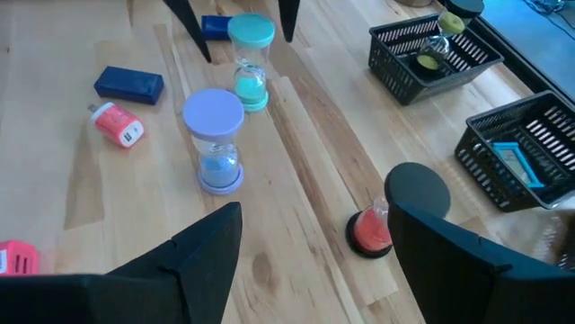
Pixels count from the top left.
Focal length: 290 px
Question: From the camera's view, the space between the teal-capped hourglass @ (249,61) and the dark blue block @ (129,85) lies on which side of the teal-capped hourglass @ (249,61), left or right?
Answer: left

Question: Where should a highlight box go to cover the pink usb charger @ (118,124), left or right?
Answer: left

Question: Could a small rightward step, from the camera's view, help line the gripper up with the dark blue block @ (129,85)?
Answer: no

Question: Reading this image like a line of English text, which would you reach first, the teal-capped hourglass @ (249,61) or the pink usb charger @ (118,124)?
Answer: the pink usb charger

